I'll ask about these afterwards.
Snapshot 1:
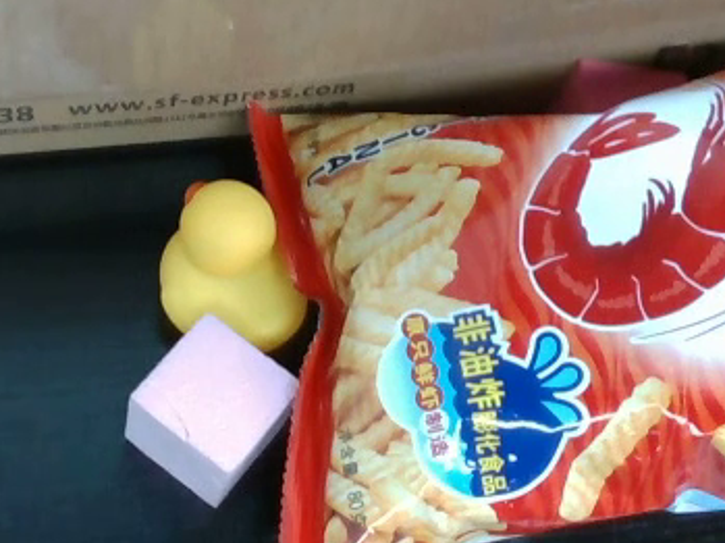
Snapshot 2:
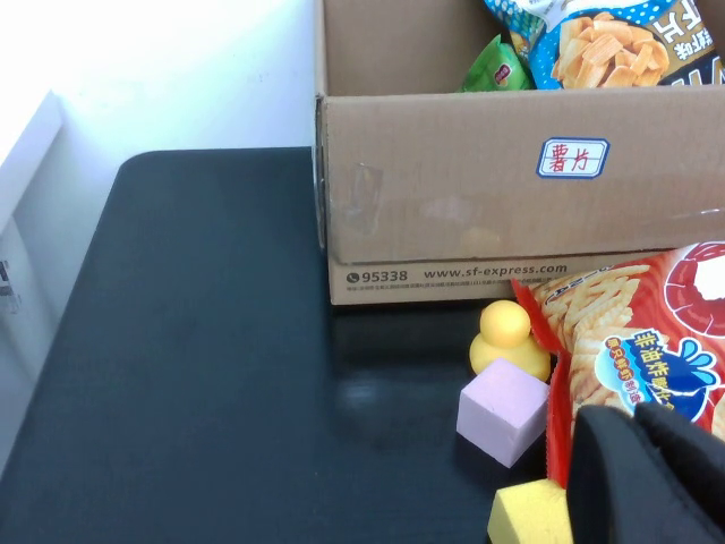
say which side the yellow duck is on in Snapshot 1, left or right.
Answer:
Left
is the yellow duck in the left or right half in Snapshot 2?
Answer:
Right
